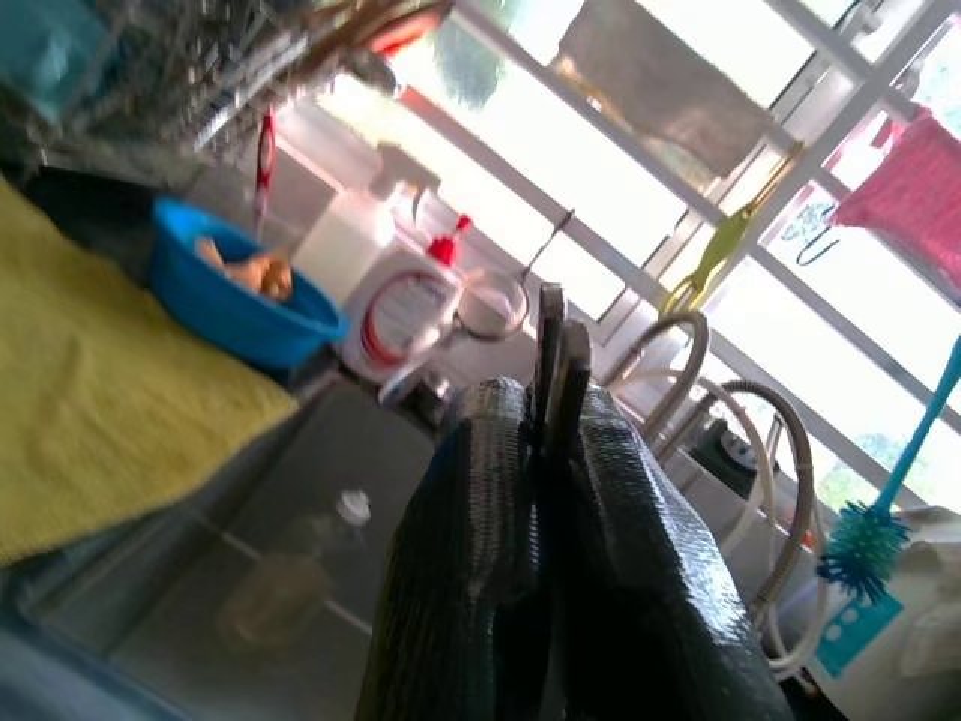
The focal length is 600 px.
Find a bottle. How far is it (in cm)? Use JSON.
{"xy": [268, 612], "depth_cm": 51.5}
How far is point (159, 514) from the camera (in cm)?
26.0
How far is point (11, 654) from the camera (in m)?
0.177
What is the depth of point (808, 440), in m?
0.568
